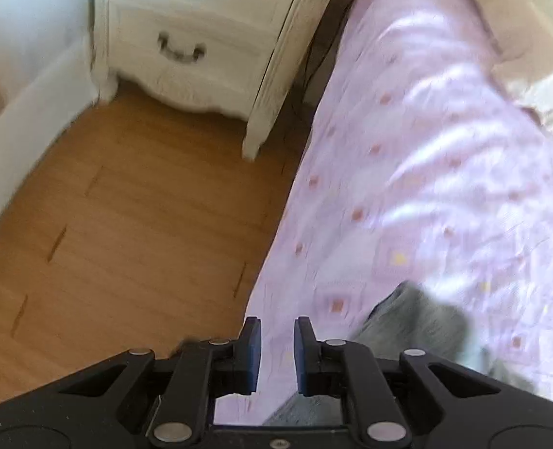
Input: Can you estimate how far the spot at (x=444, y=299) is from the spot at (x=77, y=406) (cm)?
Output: 23.7 cm
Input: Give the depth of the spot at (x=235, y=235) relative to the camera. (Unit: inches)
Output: 33.3 in
